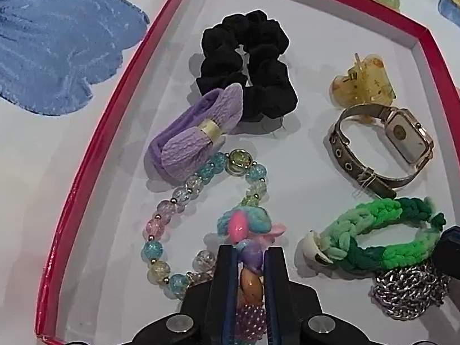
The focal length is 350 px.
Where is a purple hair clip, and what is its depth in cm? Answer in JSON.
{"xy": [193, 137], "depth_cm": 14.2}
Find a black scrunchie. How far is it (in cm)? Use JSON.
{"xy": [271, 97], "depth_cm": 18.0}
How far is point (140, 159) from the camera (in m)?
0.15
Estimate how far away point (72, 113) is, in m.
0.15
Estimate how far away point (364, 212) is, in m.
0.16
